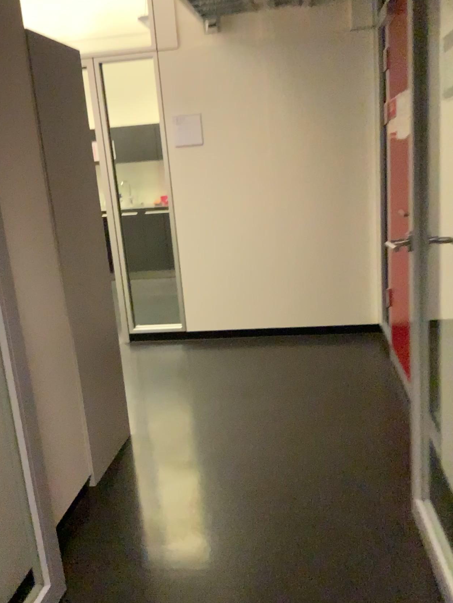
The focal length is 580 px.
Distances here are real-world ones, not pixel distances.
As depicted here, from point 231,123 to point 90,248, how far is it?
198 cm

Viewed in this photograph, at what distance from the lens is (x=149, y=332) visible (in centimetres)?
474

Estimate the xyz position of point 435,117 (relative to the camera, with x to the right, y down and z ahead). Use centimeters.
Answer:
(67, -59, 187)

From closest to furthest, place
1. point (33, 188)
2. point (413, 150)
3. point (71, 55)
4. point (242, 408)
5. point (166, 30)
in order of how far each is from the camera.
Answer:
point (413, 150) → point (33, 188) → point (71, 55) → point (242, 408) → point (166, 30)

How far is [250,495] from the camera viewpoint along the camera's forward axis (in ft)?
7.86

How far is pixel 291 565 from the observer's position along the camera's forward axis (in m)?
1.97

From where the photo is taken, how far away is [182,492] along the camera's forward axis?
2.45 m

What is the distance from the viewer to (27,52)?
2.23 meters

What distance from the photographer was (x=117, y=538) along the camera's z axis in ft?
7.19

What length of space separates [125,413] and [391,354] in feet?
5.30

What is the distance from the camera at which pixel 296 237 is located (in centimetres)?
431

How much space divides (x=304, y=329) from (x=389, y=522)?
239cm

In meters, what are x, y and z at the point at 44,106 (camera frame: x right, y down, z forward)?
(-0.72, -0.76, 2.28)

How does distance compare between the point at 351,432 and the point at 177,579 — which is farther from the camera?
the point at 351,432

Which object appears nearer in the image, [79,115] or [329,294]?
[79,115]

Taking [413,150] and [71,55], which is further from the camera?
[71,55]

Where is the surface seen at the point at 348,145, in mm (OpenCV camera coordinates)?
(863, -1108, 4104)

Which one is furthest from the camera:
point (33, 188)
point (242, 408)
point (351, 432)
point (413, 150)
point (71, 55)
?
point (242, 408)

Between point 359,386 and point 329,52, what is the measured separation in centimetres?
228

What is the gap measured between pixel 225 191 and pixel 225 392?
5.16 ft

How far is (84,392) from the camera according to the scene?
2.53 meters

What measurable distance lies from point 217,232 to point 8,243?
8.61 feet

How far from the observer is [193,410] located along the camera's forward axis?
10.7ft
